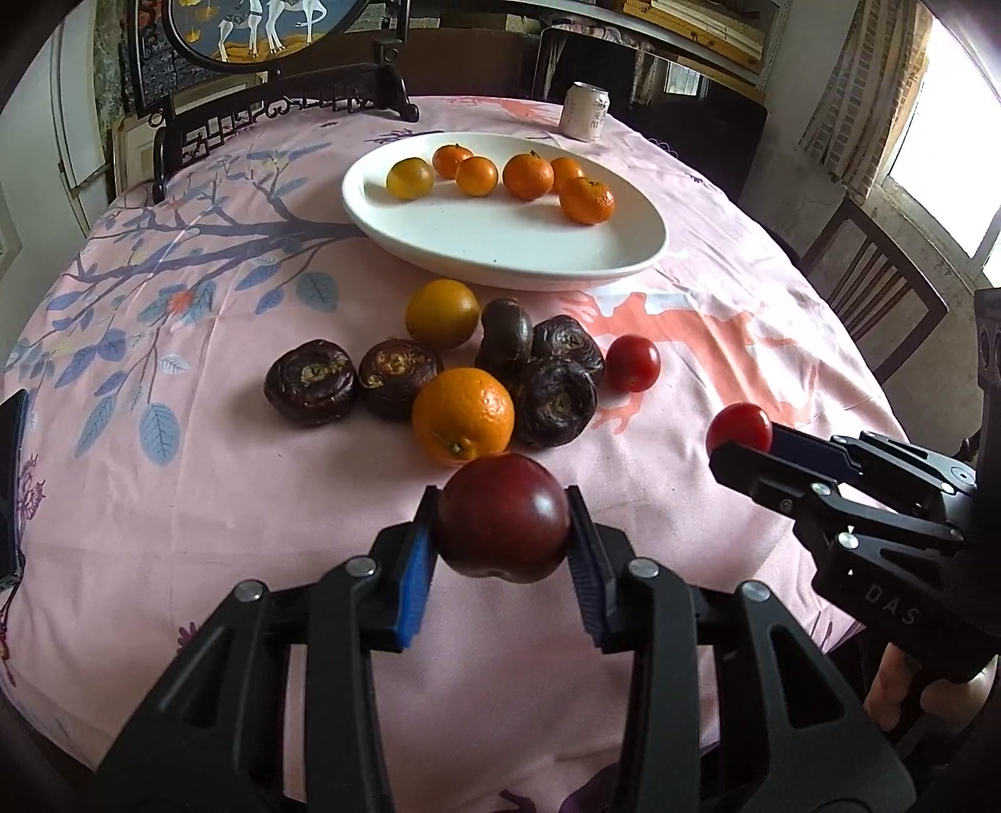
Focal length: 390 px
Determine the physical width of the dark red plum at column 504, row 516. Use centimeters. About 3.8 cm across.
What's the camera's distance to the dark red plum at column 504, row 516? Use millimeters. Approximately 93 mm.
